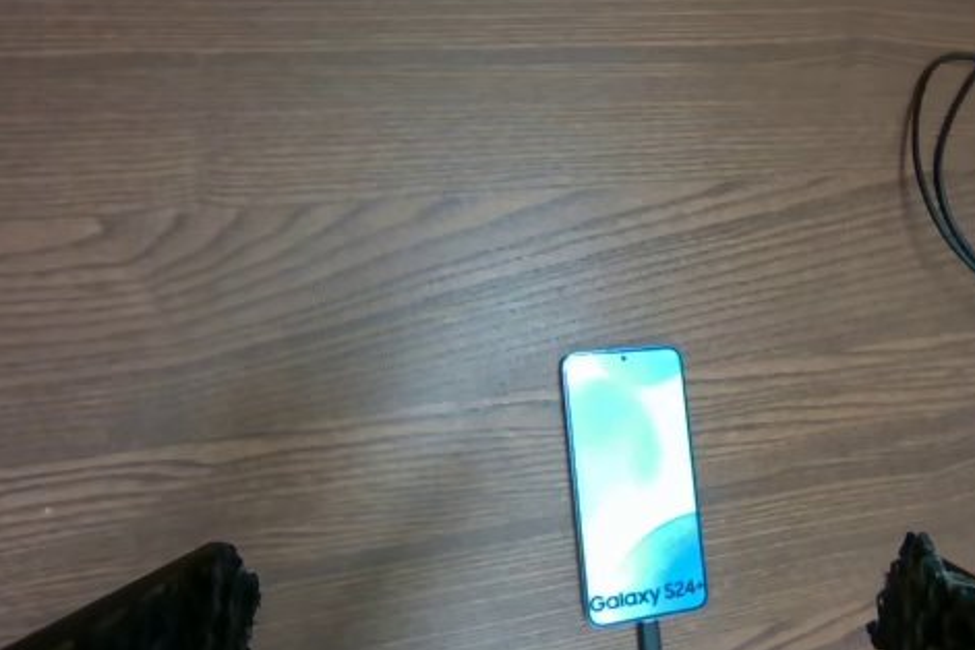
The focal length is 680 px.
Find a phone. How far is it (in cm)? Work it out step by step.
Position in the image: (624, 383)
Edges: (619, 350), (648, 617)
Span in the image = sqrt((648 - 619)^2 + (617 - 350)^2) = 269 px
Actual span: about 15.7 cm
Distance = focal length * actual span / span in the image = 680 * 15.7 / 269 = 39.7 cm
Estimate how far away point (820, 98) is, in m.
0.469
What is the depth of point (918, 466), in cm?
45.7
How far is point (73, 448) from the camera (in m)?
0.333
